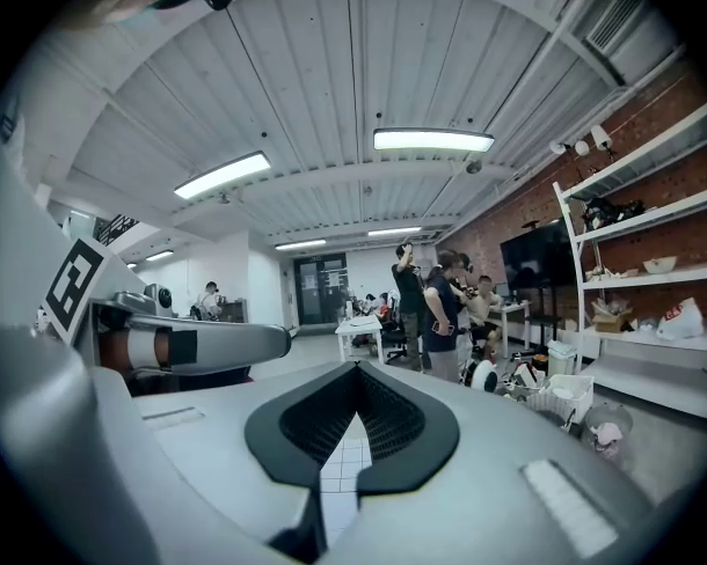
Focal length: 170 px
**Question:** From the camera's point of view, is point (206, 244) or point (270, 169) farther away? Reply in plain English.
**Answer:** Comparing how far point (270, 169) and point (206, 244) are from the camera, the farther is point (206, 244).

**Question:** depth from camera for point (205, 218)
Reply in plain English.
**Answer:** The distance between the camera and point (205, 218) comes out to 2.72 metres.

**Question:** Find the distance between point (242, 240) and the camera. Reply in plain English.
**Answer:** The estimated depth of point (242, 240) from the camera is 3.48 metres.

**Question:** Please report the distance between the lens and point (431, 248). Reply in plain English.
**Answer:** Along the camera's viewing axis, point (431, 248) is 4.84 metres out.

